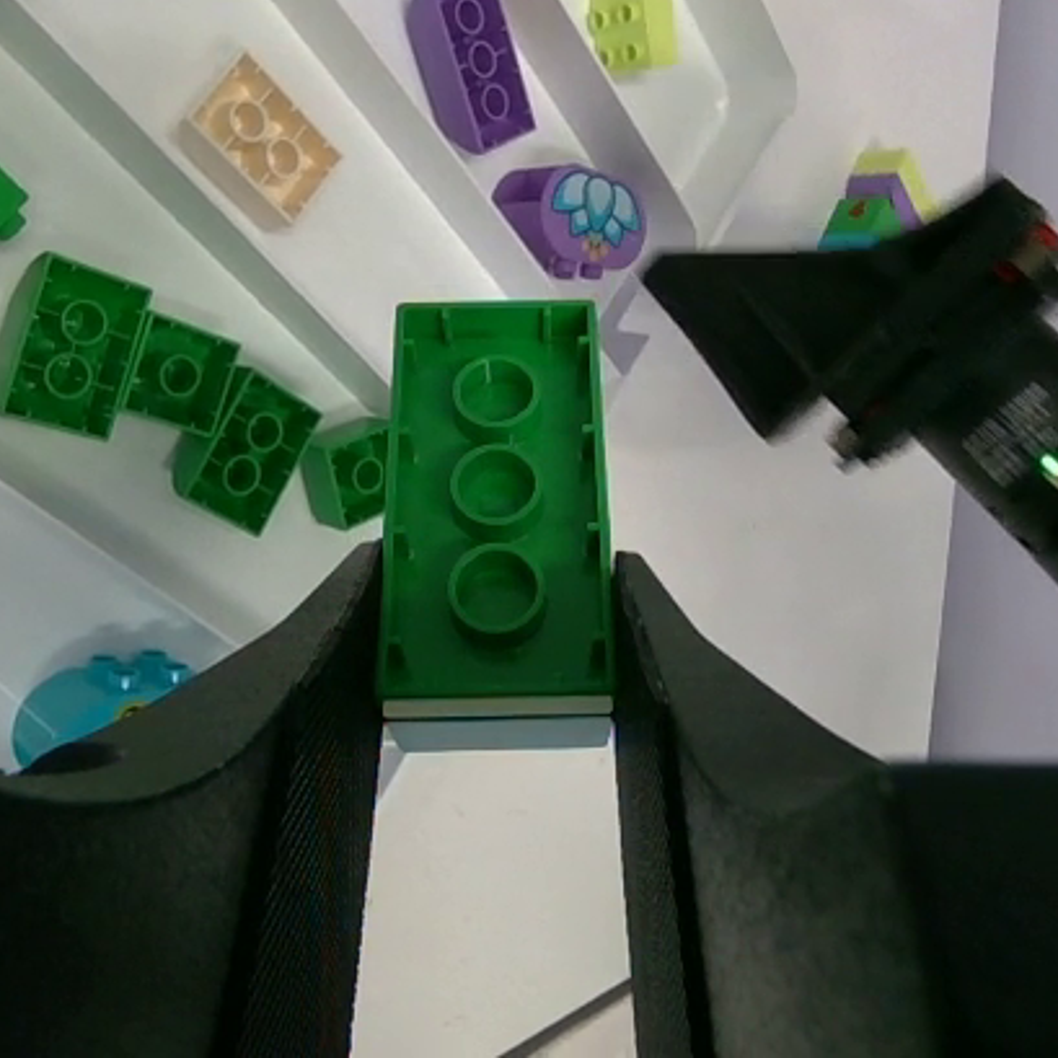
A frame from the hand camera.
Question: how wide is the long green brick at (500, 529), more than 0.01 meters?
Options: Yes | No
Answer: Yes

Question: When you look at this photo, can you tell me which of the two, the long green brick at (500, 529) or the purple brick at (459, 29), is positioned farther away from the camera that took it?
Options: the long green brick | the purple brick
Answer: the purple brick

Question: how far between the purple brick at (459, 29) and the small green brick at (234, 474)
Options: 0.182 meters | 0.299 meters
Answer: 0.182 meters

